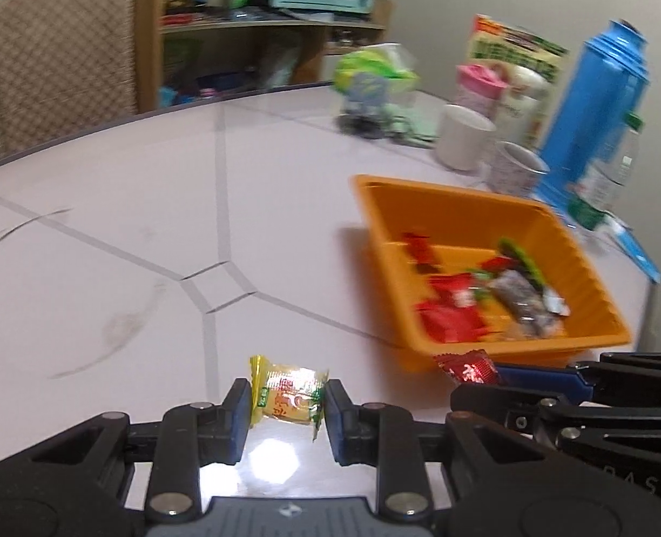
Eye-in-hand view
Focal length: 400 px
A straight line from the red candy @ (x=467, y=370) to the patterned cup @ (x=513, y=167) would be 0.47 m long.
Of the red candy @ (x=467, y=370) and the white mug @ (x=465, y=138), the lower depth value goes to the red candy.
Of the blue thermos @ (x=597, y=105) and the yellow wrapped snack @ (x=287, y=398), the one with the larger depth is the blue thermos.
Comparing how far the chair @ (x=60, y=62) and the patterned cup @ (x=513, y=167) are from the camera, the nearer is the patterned cup.
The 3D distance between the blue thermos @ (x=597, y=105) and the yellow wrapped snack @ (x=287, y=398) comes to 0.62 m.
